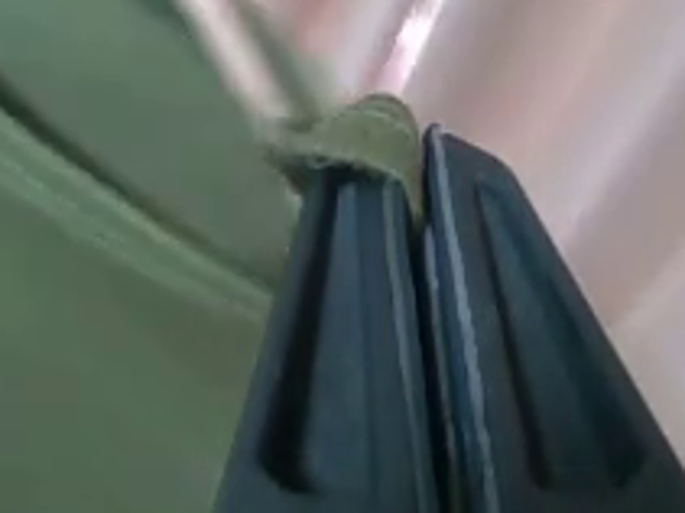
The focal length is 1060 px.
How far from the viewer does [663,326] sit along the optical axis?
2.689 ft

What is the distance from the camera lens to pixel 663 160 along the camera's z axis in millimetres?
728

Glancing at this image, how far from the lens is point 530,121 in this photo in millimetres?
780

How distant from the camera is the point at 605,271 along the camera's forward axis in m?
0.828
